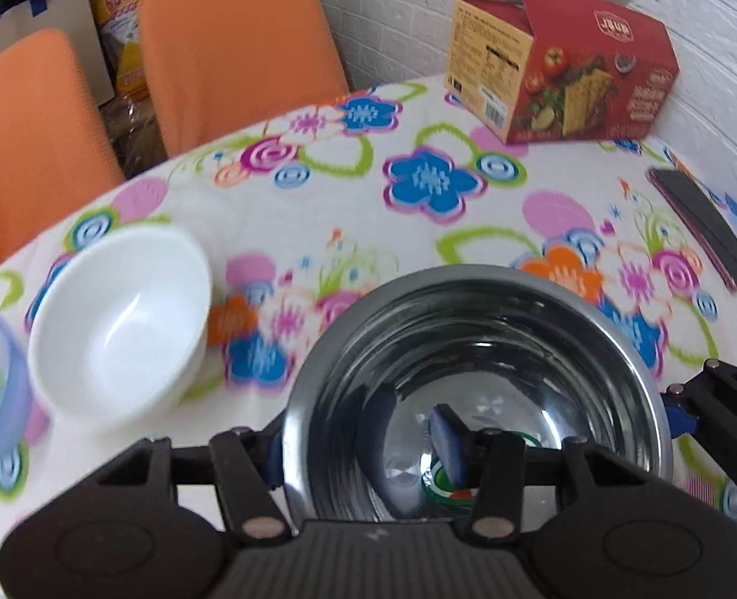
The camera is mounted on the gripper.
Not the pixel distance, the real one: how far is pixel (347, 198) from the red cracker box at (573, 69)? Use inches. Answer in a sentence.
I'd say 9.0 in.
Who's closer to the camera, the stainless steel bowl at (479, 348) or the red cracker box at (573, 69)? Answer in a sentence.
It's the stainless steel bowl.
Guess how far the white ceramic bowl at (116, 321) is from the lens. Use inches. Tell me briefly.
8.5 in.
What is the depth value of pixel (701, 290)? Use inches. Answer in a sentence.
I'd estimate 9.5 in.
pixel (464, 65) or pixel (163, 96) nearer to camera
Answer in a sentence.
Pixel (464, 65) is nearer the lens.
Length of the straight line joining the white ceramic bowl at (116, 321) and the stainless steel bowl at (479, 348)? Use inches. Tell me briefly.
Roughly 8.5 in in a straight line.
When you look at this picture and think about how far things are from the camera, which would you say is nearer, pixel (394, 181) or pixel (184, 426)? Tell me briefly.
Pixel (184, 426), I think.
